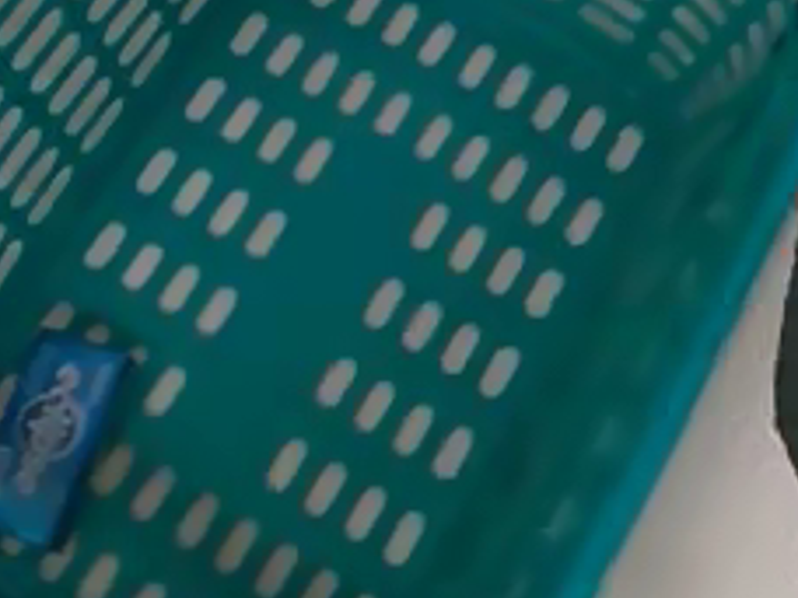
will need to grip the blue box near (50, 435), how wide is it 3.8 cm.
